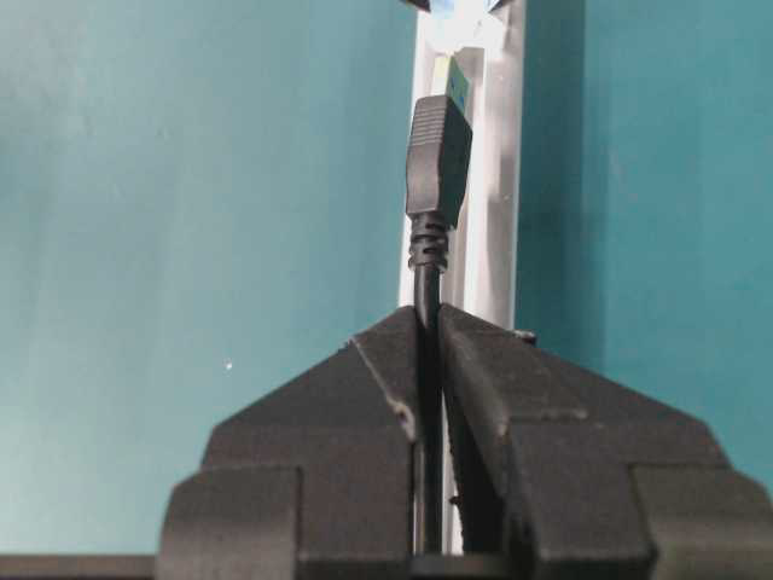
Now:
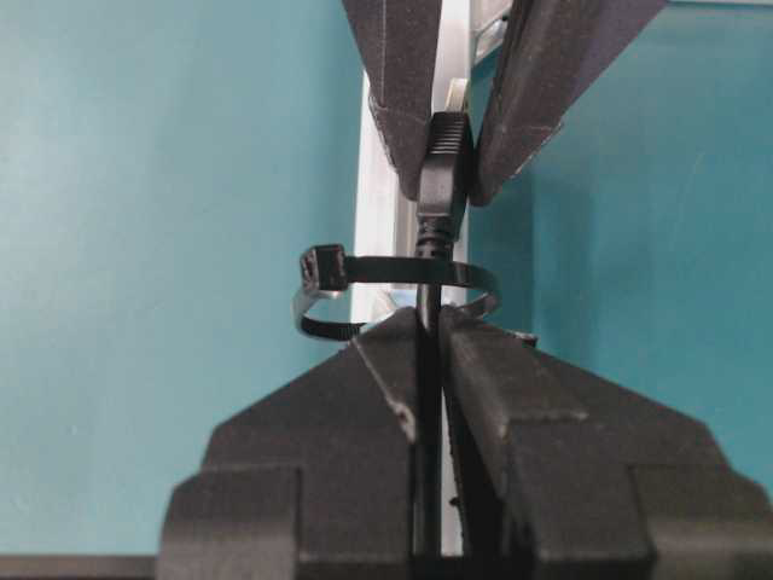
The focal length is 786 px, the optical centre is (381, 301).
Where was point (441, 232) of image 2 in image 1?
moved
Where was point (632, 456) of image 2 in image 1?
on the gripper
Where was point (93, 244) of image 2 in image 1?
out of view
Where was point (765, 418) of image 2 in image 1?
out of view
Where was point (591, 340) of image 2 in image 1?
[636, 53]
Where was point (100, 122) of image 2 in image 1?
out of view
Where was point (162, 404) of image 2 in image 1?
[242, 112]
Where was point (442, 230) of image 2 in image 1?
moved
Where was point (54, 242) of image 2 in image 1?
out of view
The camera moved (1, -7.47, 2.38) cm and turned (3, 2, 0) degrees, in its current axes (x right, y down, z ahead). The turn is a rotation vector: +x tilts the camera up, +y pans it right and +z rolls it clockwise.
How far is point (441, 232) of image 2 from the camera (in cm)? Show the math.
Match in image 1: it moved, so can't triangulate
Depth by eye ≈ 15.7 cm
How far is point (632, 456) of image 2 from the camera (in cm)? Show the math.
Match in image 1: it moves with the camera, so can't triangulate
Depth by eye ≈ 7.9 cm
